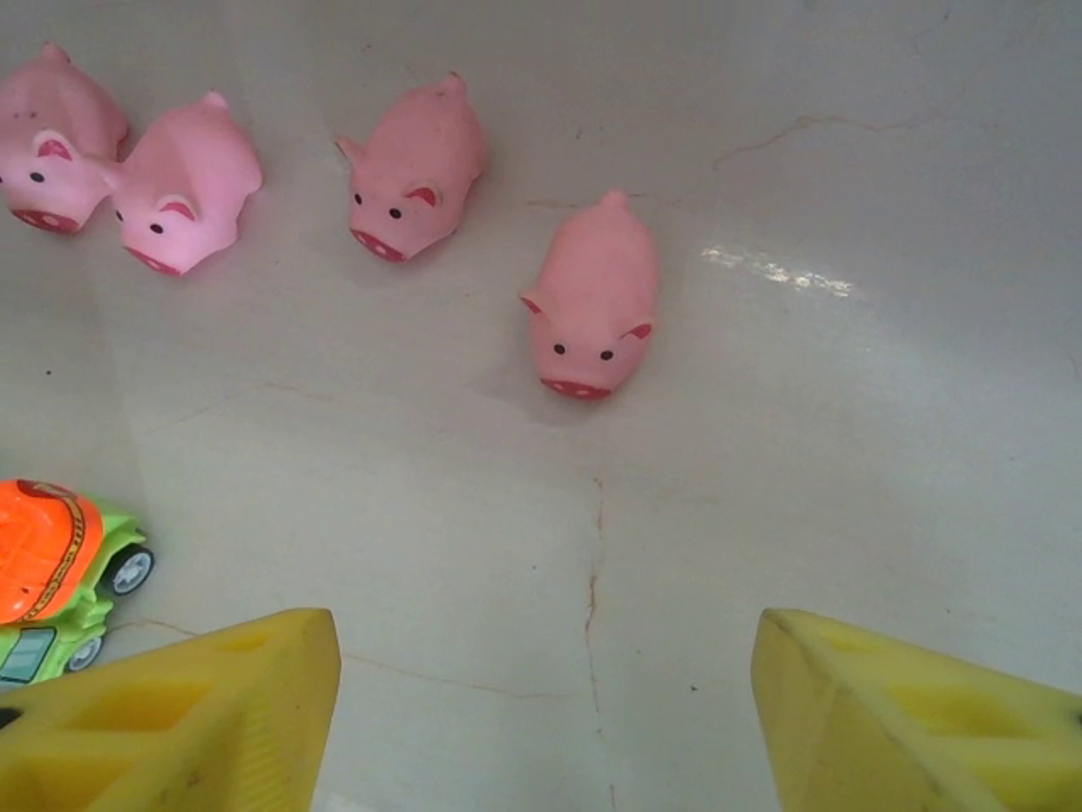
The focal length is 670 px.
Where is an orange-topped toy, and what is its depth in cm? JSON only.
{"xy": [73, 554], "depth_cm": 14.7}
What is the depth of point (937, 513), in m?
0.161
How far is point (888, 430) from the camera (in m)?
0.167
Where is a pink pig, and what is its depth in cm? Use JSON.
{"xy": [423, 159], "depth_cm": 16.9}
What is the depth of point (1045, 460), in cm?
16.2
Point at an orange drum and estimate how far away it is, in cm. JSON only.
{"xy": [51, 528], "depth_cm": 14.4}
